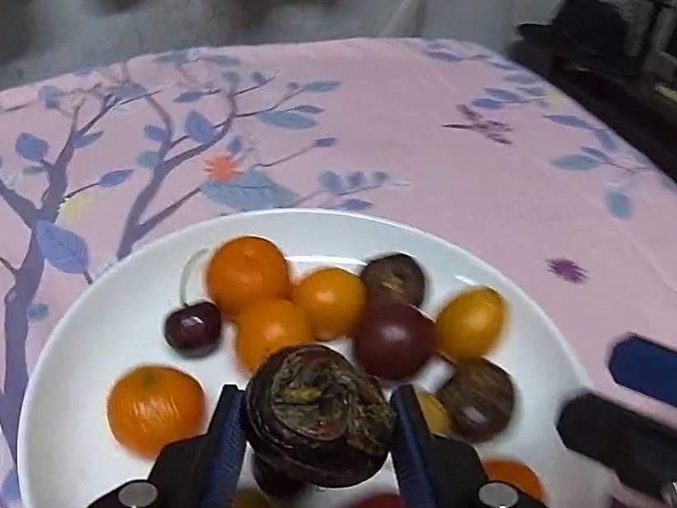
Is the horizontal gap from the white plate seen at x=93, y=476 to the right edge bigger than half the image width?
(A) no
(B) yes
B
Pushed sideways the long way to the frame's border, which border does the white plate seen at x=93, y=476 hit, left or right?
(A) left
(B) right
B
